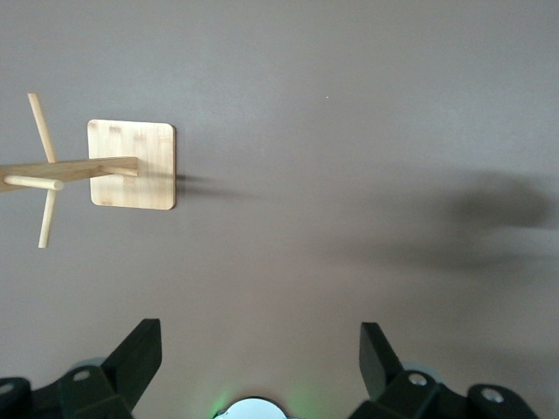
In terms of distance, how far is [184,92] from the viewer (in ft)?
2.011

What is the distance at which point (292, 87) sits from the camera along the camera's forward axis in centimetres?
60.5

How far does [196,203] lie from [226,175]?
8.0 cm

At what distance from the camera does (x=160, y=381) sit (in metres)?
0.733

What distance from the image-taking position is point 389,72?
59.4 cm

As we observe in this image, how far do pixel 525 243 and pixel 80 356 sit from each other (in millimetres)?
943

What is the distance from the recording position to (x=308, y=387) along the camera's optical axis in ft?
2.371

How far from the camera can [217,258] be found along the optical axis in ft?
2.208

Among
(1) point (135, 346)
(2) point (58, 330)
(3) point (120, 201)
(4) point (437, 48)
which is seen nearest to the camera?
(1) point (135, 346)

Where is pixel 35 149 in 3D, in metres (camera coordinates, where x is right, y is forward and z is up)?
(-0.474, 0.643, 0.122)

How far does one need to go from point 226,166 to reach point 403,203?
1.121ft

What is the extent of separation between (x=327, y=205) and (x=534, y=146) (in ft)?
1.272

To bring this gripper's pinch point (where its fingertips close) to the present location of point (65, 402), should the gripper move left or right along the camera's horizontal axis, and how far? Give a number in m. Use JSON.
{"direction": "left", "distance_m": 0.052}

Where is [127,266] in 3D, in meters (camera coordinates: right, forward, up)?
(-0.315, 0.683, -0.108)

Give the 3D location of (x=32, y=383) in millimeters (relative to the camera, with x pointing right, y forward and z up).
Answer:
(-553, 745, -378)

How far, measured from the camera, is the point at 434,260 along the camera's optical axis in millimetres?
658

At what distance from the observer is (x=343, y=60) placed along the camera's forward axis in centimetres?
59.3

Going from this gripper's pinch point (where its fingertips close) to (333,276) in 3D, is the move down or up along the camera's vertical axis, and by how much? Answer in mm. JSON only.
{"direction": "down", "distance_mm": 63}

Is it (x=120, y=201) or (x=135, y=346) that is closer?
(x=135, y=346)

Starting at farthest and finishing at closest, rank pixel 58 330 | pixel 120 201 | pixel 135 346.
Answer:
pixel 58 330, pixel 120 201, pixel 135 346

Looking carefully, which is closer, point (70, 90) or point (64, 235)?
point (70, 90)

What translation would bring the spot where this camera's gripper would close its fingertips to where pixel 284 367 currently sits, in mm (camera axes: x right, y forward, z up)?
(15, 551, -264)

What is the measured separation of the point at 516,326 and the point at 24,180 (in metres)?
0.855

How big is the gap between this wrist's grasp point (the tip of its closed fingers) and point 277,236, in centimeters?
49.6

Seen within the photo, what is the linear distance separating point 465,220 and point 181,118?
56.7cm

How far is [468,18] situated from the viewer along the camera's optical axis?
57.2 centimetres

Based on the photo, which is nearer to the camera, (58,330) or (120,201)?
(120,201)
